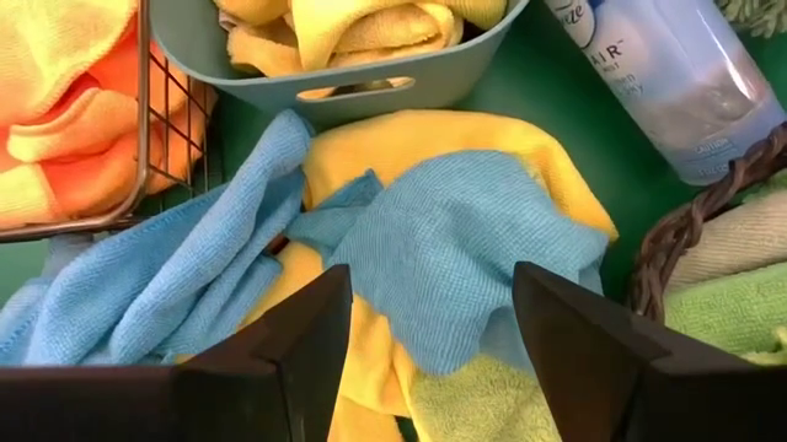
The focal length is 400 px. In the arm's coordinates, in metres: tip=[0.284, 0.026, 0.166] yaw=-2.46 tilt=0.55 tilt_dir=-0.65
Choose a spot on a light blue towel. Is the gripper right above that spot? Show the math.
Light blue towel: at (462, 219)
Where the gripper would land: (437, 289)
Error right in the image ~ 0.012 m
Error up in the image ~ 0.030 m
Image right, in the arm's axes = (cos(yaw), sin(yaw)) = (cos(-2.46), sin(-2.46)) = (-0.777, -0.630)
Image up, in the arm's axes = (-sin(yaw), cos(yaw)) = (0.630, -0.777)
Move = error right * image right + error up * image up = 0.012 * (-0.777, -0.630) + 0.030 * (0.630, -0.777) = (0.010, -0.031) m
New position = tip + move = (0.284, 0.026) + (0.010, -0.031) = (0.294, -0.005) m
Length of the move = sqrt(0.010**2 + (-0.031)**2) = 0.033 m
Lined up (within 0.02 m)? 0.033 >= 0.02, so no
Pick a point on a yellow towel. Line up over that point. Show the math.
Yellow towel: at (386, 143)
Where the gripper would land: (437, 289)
Error right in the image ~ -0.031 m
Error up in the image ~ 0.090 m
Image right, in the arm's axes = (cos(yaw), sin(yaw)) = (cos(-2.46), sin(-2.46)) = (-0.777, -0.630)
Image up, in the arm's axes = (-sin(yaw), cos(yaw)) = (0.630, -0.777)
Move = error right * image right + error up * image up = -0.031 * (-0.777, -0.630) + 0.090 * (0.630, -0.777) = (0.081, -0.050) m
New position = tip + move = (0.284, 0.026) + (0.081, -0.050) = (0.365, -0.024) m
Length of the move = sqrt(0.081**2 + (-0.050)**2) = 0.095 m
Lined up before the move (within 0.02 m)? 0.095 >= 0.02, so no
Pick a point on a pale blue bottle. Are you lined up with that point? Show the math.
Pale blue bottle: at (662, 48)
Where the gripper would land: (437, 289)
Error right in the image ~ 0.119 m
Error up in the image ~ 0.124 m
Image right, in the arm's axes = (cos(yaw), sin(yaw)) = (cos(-2.46), sin(-2.46)) = (-0.777, -0.630)
Image up, in the arm's axes = (-sin(yaw), cos(yaw)) = (0.630, -0.777)
Move = error right * image right + error up * image up = 0.119 * (-0.777, -0.630) + 0.124 * (0.630, -0.777) = (-0.014, -0.171) m
New position = tip + move = (0.284, 0.026) + (-0.014, -0.171) = (0.270, -0.145) m
Length of the move = sqrt((-0.014)**2 + (-0.171)**2) = 0.172 m
Lined up (within 0.02 m)? 0.172 >= 0.02, so no
